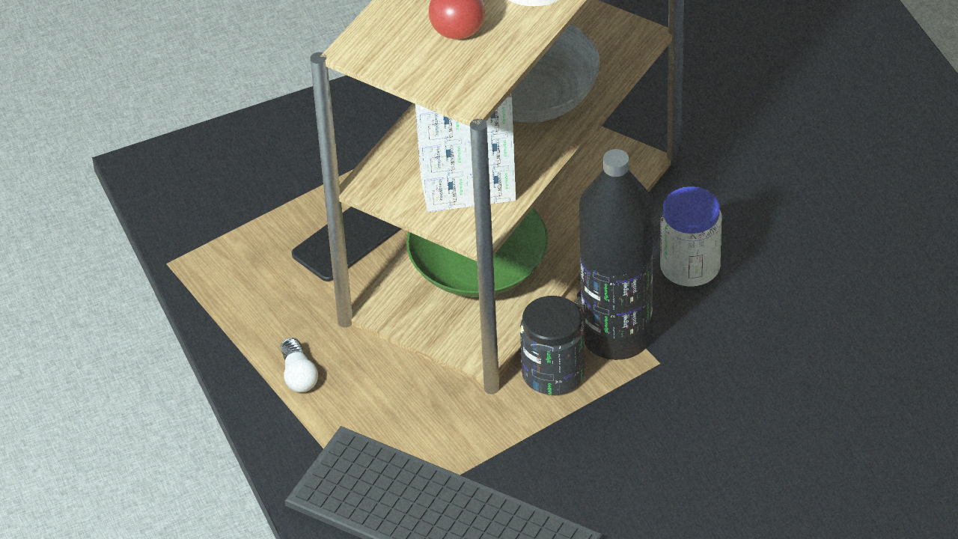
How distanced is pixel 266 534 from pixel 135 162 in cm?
74.6

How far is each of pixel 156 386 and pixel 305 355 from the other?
38.92 inches

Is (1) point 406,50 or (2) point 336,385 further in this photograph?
(2) point 336,385

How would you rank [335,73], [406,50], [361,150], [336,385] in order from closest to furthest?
[406,50]
[336,385]
[361,150]
[335,73]

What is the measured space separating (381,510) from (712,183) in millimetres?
684

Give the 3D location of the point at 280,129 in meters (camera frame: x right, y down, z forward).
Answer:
(-0.265, -0.187, 4.122)

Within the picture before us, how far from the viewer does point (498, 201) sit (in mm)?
3690

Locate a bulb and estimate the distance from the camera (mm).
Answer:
(298, 367), 3782 mm

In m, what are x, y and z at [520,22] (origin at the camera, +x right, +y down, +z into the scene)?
(0.048, -0.285, 3.576)

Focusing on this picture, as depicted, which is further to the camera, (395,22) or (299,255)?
(299,255)

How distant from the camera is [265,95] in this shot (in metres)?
5.223

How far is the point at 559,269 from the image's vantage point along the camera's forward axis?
392.0 centimetres

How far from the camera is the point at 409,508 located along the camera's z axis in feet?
12.010

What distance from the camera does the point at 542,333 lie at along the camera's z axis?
3718 mm

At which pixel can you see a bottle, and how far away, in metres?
[616, 261], 3.694 metres

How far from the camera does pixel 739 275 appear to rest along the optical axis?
3.914 metres

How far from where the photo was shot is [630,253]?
368.7cm

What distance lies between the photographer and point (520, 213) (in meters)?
3.679

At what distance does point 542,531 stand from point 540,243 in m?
0.436
